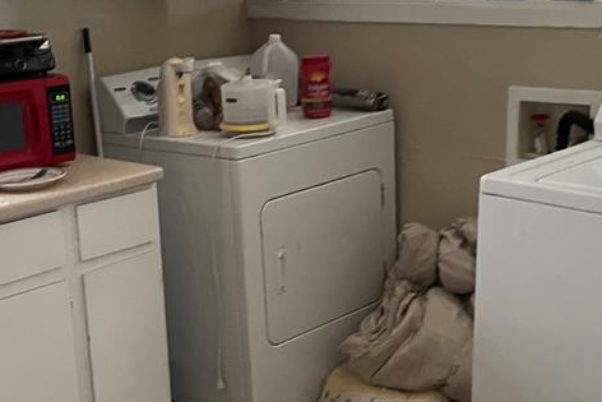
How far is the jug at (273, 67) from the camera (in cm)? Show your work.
Opposite edges: (249, 57), (297, 98)
Actual span ≈ 22.7 cm
Span in pixels = √((297 - 249)² + (98 - 57)²) = 63 px
Focal length ≈ 980 px
Depth = focal length × actual span / span in pixels = 980 × 22.7 / 63 = 353.1 cm
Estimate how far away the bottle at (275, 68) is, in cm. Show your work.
Opposite edges: (249, 59), (297, 103)
Actual span ≈ 23.4 cm
Span in pixels = √((297 - 249)² + (103 - 59)²) = 65 px
Depth = focal length × actual span / span in pixels = 980 × 23.4 / 65 = 352.8 cm
